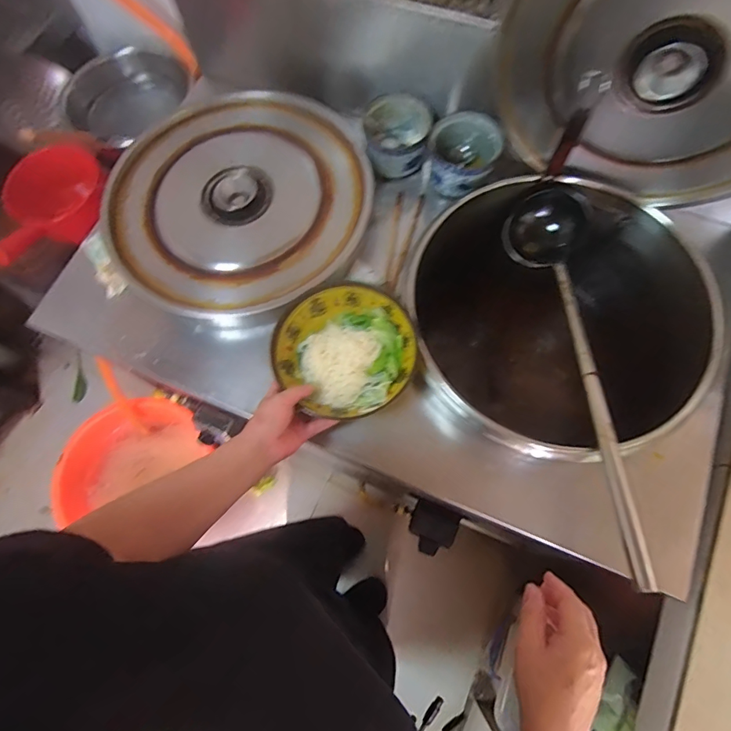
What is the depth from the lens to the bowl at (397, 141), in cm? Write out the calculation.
Edges: (398, 93), (398, 179)
Physical span across the view ~ 15.5 cm
Apparent span = 179 - 93 = 86 px
Focal length ~ 450 px
Distance = focal length * physical span / apparent span = 450 * 15.5 / 86 = 81.1 cm
